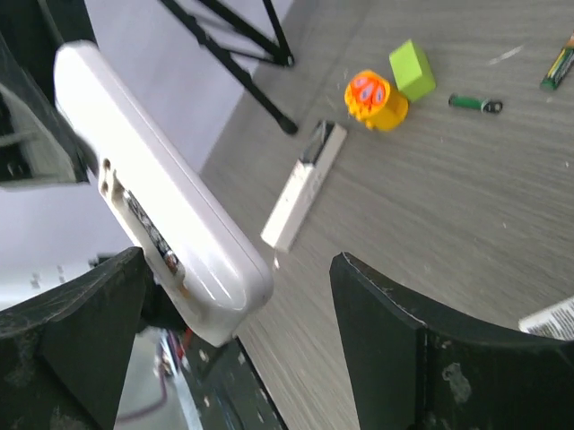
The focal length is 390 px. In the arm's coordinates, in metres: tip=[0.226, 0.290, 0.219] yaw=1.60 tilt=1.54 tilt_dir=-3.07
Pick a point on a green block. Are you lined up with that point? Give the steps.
Green block: pixel (413, 75)
Going straight down, the gripper lands at: (237, 260)
Offset right in the image: about 0.039 m
Offset up in the image: about 0.238 m
Image right, in the arm's axes = (cos(yaw), sin(yaw)) = (cos(1.60), sin(1.60)) = (-0.029, 1.000)
Image up, in the arm's axes = (-sin(yaw), cos(yaw)) = (-1.000, -0.029)
Move = offset right * image right + offset up * image up = 0.039 * (-0.029, 1.000) + 0.238 * (-1.000, -0.029) = (-0.239, 0.032) m
Goal = tip + move = (0.226, 0.290) + (-0.239, 0.032) = (-0.013, 0.322) m
Length of the move = sqrt((-0.239)^2 + 0.032^2) = 0.241 m
Lined up (within 0.02 m)? 0.241 >= 0.02, so no
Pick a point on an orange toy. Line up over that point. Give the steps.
Orange toy: pixel (376, 103)
Going straight down, the gripper lands at: (237, 260)
Offset right in the image: about 0.002 m
Offset up in the image: about 0.230 m
Image right, in the arm's axes = (cos(yaw), sin(yaw)) = (cos(1.60), sin(1.60)) = (-0.029, 1.000)
Image up, in the arm's axes = (-sin(yaw), cos(yaw)) = (-1.000, -0.029)
Move = offset right * image right + offset up * image up = 0.002 * (-0.029, 1.000) + 0.230 * (-1.000, -0.029) = (-0.230, -0.005) m
Goal = tip + move = (0.226, 0.290) + (-0.230, -0.005) = (-0.004, 0.285) m
Length of the move = sqrt((-0.230)^2 + (-0.005)^2) = 0.230 m
Already lined up (within 0.02 m)? 0.230 >= 0.02, so no
